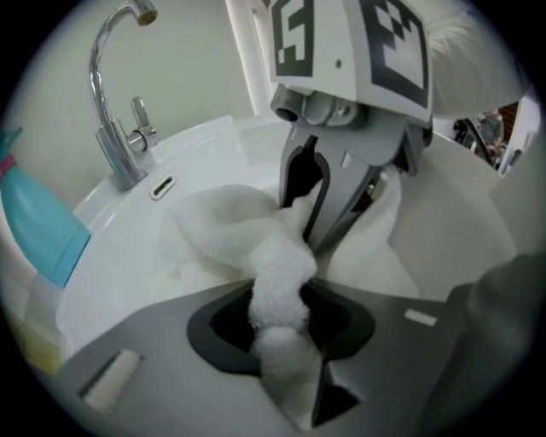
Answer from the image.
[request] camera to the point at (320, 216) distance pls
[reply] 0.085 m or so.
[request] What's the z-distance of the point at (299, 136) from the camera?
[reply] 0.100 m from the camera.
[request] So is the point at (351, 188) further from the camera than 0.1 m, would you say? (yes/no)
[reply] no
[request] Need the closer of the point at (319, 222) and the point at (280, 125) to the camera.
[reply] The point at (319, 222).
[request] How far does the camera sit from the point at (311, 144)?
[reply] Close to 0.093 m.
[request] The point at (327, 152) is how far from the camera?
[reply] Roughly 0.073 m.
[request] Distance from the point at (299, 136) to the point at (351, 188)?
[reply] Just about 0.069 m.
